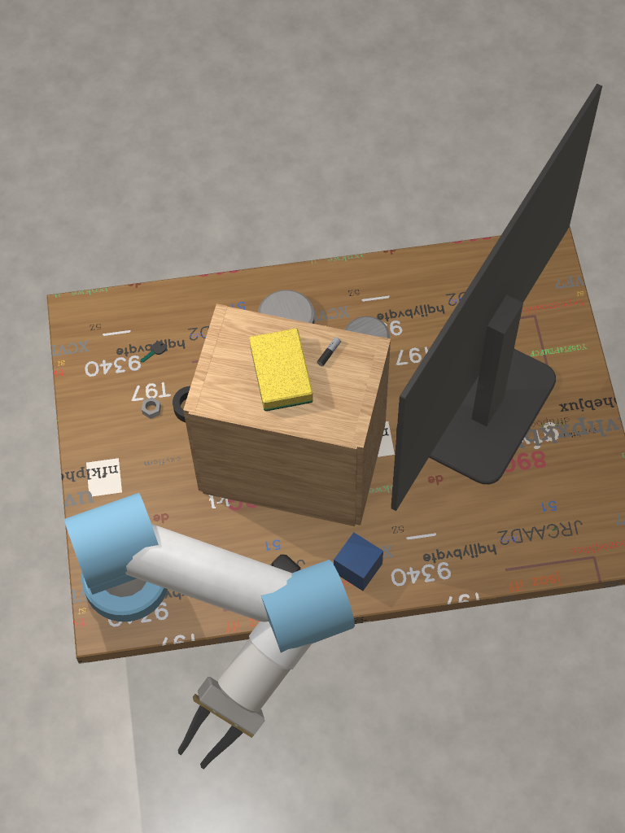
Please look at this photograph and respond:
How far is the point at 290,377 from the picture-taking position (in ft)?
6.660

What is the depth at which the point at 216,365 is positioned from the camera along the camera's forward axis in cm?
207.0

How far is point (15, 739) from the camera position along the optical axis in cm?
271.8

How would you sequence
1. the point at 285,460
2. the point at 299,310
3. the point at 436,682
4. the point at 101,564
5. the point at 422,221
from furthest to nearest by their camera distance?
the point at 422,221 → the point at 436,682 → the point at 299,310 → the point at 285,460 → the point at 101,564

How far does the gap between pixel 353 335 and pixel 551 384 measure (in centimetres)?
38.6

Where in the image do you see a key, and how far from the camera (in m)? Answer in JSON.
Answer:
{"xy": [155, 350], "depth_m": 2.367}

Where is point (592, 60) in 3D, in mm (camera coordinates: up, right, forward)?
(764, 602, 3375)

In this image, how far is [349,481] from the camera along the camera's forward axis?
2106mm

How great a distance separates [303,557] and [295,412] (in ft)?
0.893

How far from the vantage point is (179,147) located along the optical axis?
10.779 ft

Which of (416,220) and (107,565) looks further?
(416,220)

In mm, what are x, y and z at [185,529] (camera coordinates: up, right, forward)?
(-162, -181, 2237)

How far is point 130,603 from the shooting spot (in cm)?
215.1

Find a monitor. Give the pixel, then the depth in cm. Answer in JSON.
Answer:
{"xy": [491, 340], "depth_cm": 208.4}

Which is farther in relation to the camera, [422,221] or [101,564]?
[422,221]

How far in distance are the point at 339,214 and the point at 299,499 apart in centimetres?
113.7

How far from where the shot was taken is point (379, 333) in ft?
7.344

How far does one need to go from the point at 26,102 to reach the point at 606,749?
1.787 meters

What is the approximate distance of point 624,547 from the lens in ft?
7.272
